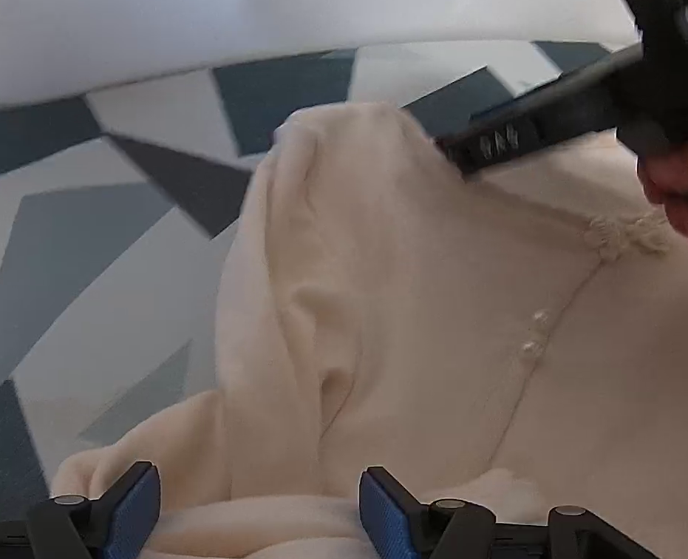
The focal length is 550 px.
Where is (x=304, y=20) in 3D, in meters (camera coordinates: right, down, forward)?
(-0.023, -0.194, 0.378)

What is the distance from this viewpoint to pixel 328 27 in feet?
1.269

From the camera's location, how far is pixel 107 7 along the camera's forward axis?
324mm

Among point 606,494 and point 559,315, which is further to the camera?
point 559,315

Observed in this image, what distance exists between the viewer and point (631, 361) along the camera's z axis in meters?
0.222

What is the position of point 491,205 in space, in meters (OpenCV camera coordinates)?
(0.070, -0.035, 0.251)

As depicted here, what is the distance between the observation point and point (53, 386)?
216 millimetres

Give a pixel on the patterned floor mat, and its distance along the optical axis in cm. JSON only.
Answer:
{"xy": [49, 259], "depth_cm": 26.3}

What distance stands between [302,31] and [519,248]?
0.803ft

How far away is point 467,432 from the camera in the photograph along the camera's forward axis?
19.0 cm

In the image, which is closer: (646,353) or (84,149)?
(646,353)

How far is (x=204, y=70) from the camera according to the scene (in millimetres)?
373

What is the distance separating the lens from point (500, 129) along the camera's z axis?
0.722ft

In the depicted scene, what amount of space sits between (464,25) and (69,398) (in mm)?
396

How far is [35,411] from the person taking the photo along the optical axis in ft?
0.685

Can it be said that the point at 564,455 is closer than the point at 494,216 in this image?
Yes

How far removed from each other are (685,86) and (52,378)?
0.923ft

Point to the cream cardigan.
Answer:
[404, 319]

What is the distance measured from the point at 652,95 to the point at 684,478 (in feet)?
0.495
